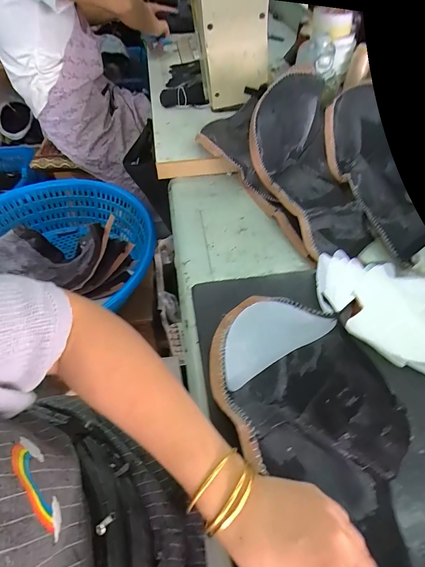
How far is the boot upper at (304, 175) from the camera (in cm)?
59.0
